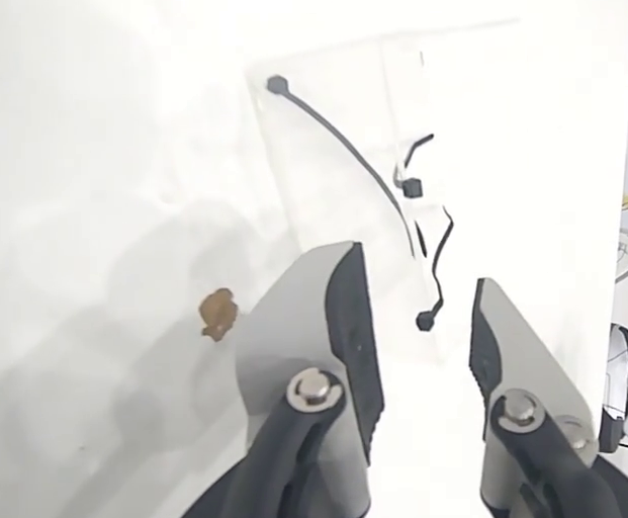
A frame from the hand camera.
Q: distance from camera to the spot at [3, 358]?
[A] 97.9 centimeters
[B] 46.6 centimeters
[C] 22.2 centimeters
[D] 10.5 centimeters
A: D
Q: Give me the difference in range between the spot at [360, 173] and the spot at [227, 4], the first being farther.
[A] 4.4 centimeters
[B] 2.6 centimeters
A: A
Q: Find the distance between the spot at [60, 262] and the spot at [227, 4].
[A] 7.7 centimeters
[B] 3.7 centimeters
[C] 1.8 centimeters
A: A
Q: Give me the range from the camera to the spot at [157, 352].
[A] 12.8 centimeters
[B] 3.3 centimeters
[C] 6.5 centimeters
A: A
